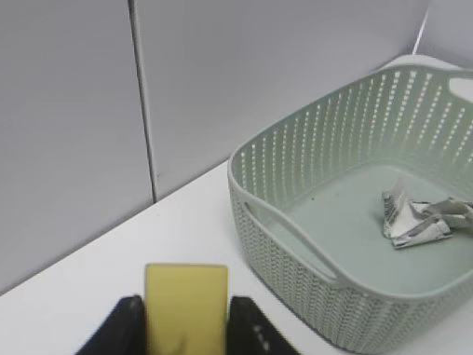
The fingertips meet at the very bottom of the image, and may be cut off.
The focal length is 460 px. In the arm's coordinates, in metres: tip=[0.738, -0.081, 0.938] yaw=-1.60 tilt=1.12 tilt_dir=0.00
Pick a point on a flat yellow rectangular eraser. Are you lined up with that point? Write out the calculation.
Flat yellow rectangular eraser: at (186, 331)
Going straight down, the gripper lands at: (185, 341)
Error right in the picture ≈ 0.000 m
Error up in the picture ≈ -0.001 m
Picture right, in the arm's axes = (cos(yaw), sin(yaw)) = (cos(-1.60), sin(-1.60)) = (-0.029, -1.000)
Picture up, in the arm's axes = (-sin(yaw), cos(yaw)) = (1.000, -0.029)
Move = error right · picture right + error up · picture up = 0.000 · (-0.029, -1.000) + (-0.001) · (1.000, -0.029) = (-0.001, 0.000) m
Goal = tip + move = (0.738, -0.081) + (-0.001, 0.000) = (0.737, -0.081) m
Length of the move = √((-0.001)² + 0.000²) = 0.001 m
Lined up (within 0.02 m)? 0.001 < 0.02, so yes
